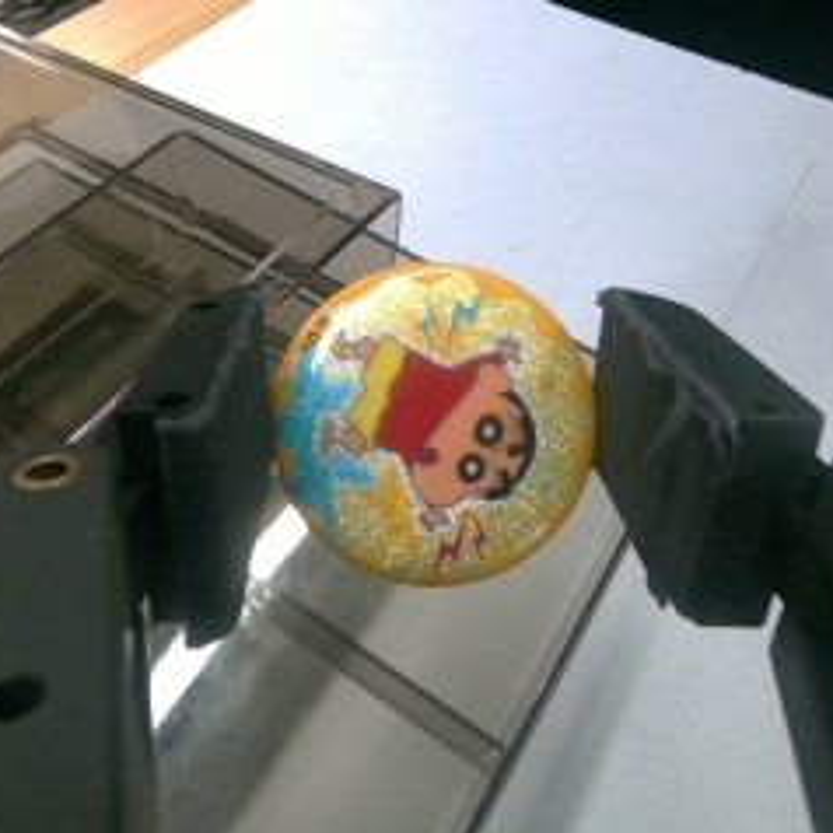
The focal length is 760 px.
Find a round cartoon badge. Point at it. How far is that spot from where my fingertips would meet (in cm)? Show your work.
Where the fingertips would meet: at (415, 387), depth ~ 10.8 cm
Round cartoon badge: at (428, 386), depth ~ 9.5 cm
Forward = object depth - fingertip depth = 9.5 - 10.8 = -1.3 cm
Right of the fingertips ~ 0.1 cm
Down from the fingertips ~ 0.0 cm
Straight-line distance = sqrt(forward**2 + right**2 + down**2) = sqrt((-1.3)**2 + 0.1**2 + 0.0**2) = 1.3 cm
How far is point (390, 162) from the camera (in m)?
0.34
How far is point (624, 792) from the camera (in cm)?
19.3
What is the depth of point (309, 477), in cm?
9.7
